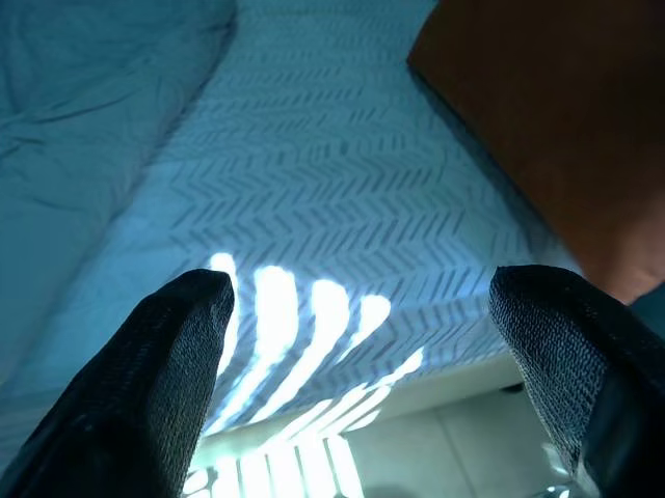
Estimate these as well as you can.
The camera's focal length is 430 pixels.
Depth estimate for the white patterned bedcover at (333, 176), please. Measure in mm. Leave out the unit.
495
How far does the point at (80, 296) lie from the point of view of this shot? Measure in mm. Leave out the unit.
363
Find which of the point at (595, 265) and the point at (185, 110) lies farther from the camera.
point at (185, 110)
